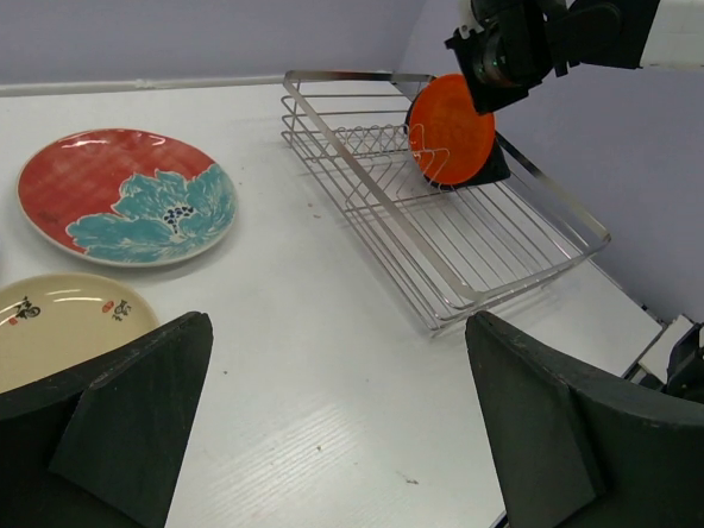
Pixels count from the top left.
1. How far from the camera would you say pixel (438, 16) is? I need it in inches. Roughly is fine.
It's 36in away.
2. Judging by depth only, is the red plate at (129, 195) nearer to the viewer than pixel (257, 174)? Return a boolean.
true
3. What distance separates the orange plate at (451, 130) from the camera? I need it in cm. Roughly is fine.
It's 66cm away.
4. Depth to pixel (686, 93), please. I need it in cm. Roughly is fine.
I'd say 66cm.
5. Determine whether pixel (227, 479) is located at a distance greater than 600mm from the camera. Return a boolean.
false
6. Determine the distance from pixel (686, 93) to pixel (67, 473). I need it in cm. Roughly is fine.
Best guess: 83cm.
